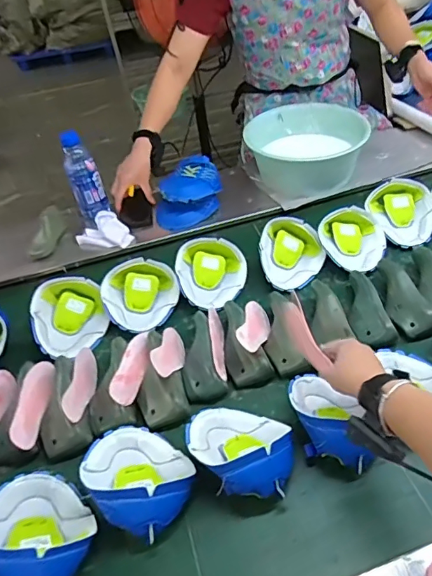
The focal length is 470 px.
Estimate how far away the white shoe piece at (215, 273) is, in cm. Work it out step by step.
Edges: (174, 270), (247, 270)
Actual span ≈ 14.6 cm
Apparent span = 247 - 174 = 73 px
Depth = focal length · actual span / apparent span = 470 · 14.6 / 73 = 94.0 cm
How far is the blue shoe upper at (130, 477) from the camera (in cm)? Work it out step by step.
Edges: (91, 446), (179, 515)
Actual span ≈ 15.3 cm
Apparent span = √((179 - 91)² + (515 - 446)²) = 112 px
Depth = focal length · actual span / apparent span = 470 · 15.3 / 112 = 64.2 cm
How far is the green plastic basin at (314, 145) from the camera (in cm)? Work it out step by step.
Edges: (242, 132), (371, 132)
Actual span ≈ 32.8 cm
Apparent span = 371 - 242 = 129 px
Depth = focal length · actual span / apparent span = 470 · 32.8 / 129 = 119.5 cm
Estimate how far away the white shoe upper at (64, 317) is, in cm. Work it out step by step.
Edges: (69, 276), (69, 358)
Actual span ≈ 15.3 cm
Apparent span = 358 - 276 = 82 px
Depth = focal length · actual span / apparent span = 470 · 15.3 / 82 = 87.7 cm
